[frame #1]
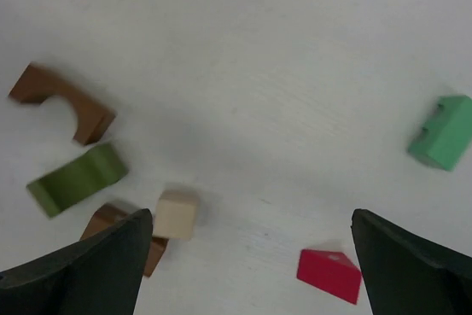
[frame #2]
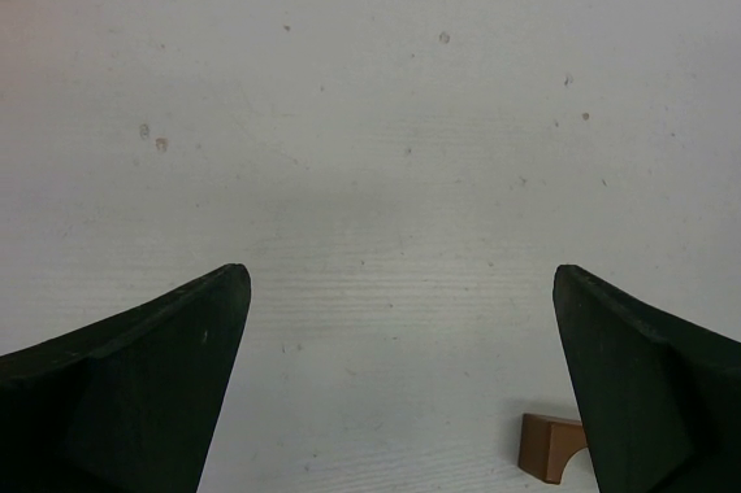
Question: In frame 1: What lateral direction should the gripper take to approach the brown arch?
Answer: left

